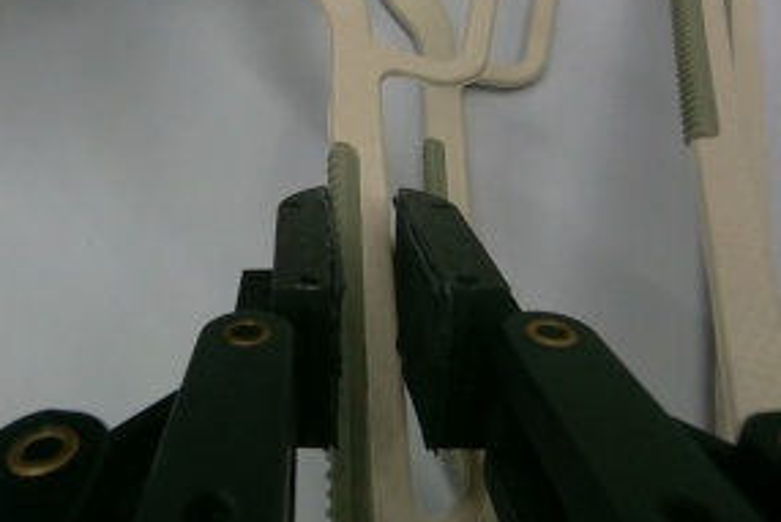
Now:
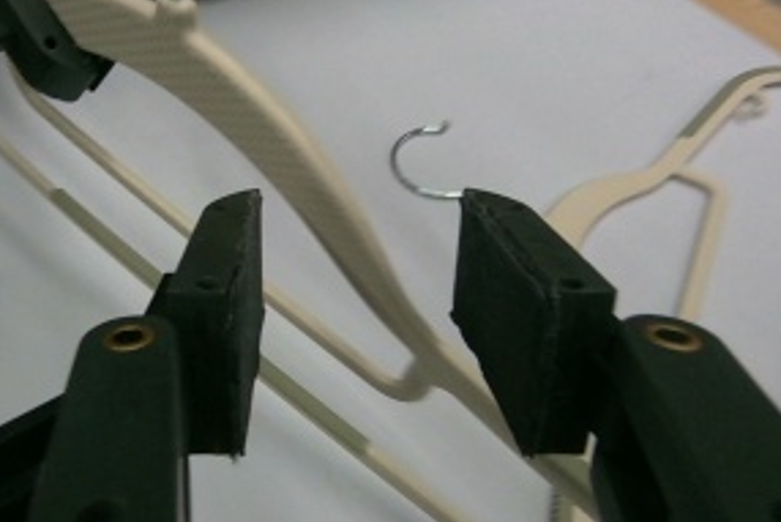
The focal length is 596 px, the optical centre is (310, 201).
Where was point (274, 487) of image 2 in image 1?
[96, 282]
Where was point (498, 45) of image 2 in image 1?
out of view
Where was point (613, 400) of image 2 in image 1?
on the gripper
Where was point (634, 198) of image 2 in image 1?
out of view
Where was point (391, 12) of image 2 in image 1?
out of view
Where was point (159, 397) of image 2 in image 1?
on the gripper
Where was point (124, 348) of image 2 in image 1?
on the gripper
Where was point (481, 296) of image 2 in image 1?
on the gripper
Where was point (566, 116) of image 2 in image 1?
out of view
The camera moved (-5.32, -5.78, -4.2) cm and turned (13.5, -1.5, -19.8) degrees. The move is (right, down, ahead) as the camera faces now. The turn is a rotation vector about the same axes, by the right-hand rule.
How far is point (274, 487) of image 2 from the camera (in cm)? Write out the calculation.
Match in image 1: (96, 282)
Lens distortion: small
Without the rotation = (96, 282) rotated by (-13.5, 1.5, 19.8) degrees = (64, 348)
Shift in x = 64 − 274 = -210 px
Pixels from centre = 64 − 310 = -246 px
Depth = (focal length × move right − pixels from centre × move ahead) ÷ shift = (596 × (-5.32) − (-246) × (-4.2)) ÷ (-210) = (-3170.72 − 1033.2) ÷ (-210) = -4203.92 ÷ (-210) = 20.0 cm
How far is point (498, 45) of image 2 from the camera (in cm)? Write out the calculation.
Match in image 1: out of view, so can't triangulate
Depth ≈ 36.8 cm
